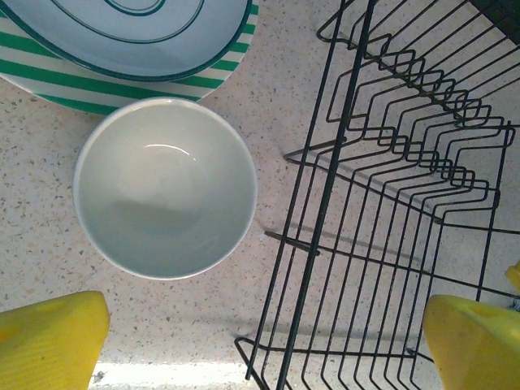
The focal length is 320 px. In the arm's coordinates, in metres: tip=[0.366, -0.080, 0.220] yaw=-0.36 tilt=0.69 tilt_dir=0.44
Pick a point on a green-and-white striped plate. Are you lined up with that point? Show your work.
Green-and-white striped plate: pixel (33, 68)
Going straight down, the gripper lands at: (146, 234)
Offset right in the image ≈ -0.079 m
Offset up in the image ≈ 0.122 m
Image right, in the arm's axes = (cos(yaw), sin(yaw)) = (cos(-0.36), sin(-0.36)) = (0.936, -0.352)
Image up, in the arm's axes = (-sin(yaw), cos(yaw)) = (0.352, 0.936)
Move = offset right · image right + offset up · image up = -0.079 · (0.936, -0.352) + 0.122 · (0.352, 0.936) = (-0.031, 0.142) m
Target = tip + move = (0.366, -0.080) + (-0.031, 0.142) = (0.335, 0.062) m
Distance to move = √((-0.031)² + 0.142²) = 0.145 m
Lined up (within 0.02 m)? 0.145 ≥ 0.02, so no
